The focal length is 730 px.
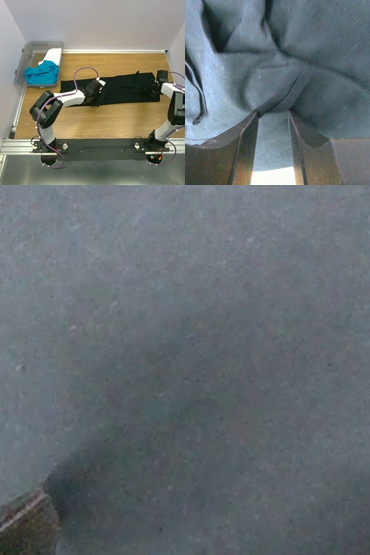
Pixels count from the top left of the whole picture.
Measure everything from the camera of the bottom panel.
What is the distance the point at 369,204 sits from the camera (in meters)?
0.135

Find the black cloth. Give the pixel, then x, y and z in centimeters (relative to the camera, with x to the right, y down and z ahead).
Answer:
[230,240], at (0.9, -2.4, 14.1)

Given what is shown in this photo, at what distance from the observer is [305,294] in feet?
0.461

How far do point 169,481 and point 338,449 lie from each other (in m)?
0.036

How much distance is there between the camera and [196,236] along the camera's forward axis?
141mm

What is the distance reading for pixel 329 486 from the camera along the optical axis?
0.148m

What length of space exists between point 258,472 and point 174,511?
0.066 ft

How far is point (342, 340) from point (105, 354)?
4.7cm

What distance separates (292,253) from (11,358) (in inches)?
2.36

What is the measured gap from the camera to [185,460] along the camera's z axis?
0.152 metres

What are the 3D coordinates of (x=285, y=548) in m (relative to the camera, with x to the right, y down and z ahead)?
(0.021, 0.038, 0.153)

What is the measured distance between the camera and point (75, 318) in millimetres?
149

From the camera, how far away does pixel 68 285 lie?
14.8 cm

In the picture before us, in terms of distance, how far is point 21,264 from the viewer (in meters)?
0.148

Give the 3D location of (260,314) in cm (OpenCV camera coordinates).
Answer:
(1.5, -1.1, 14.3)
